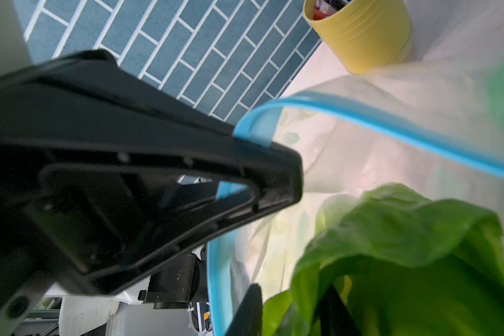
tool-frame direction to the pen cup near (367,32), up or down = up
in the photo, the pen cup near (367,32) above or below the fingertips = above
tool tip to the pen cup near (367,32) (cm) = 31
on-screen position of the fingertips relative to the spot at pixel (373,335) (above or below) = above
